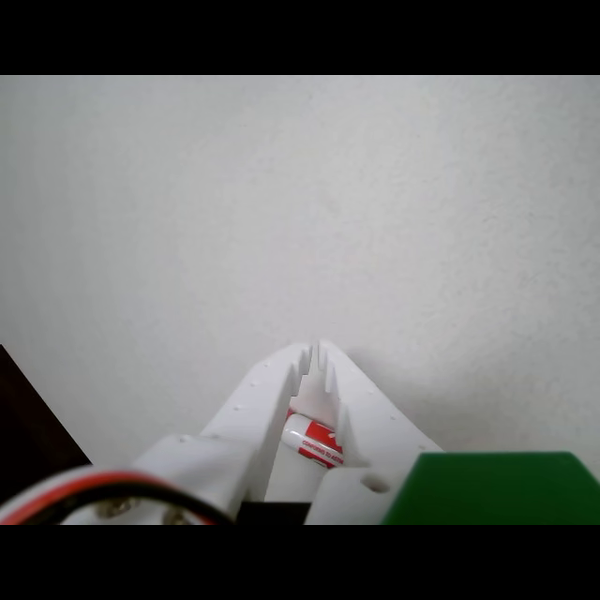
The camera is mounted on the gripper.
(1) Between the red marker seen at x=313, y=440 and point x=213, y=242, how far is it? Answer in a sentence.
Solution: It's about 12.0 cm.
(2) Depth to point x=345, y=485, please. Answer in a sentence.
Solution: The camera is 6.1 cm from point x=345, y=485.
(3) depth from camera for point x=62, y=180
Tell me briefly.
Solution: 21.8 cm, roughly.
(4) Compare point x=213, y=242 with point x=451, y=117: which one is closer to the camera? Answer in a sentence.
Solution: That's point x=451, y=117.
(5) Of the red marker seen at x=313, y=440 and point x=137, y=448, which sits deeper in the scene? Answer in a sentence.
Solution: Point x=137, y=448, it's more distant.
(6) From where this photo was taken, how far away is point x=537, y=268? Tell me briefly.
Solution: Approximately 13.1 cm.
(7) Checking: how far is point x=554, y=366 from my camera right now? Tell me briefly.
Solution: Estimated at 13.4 cm.
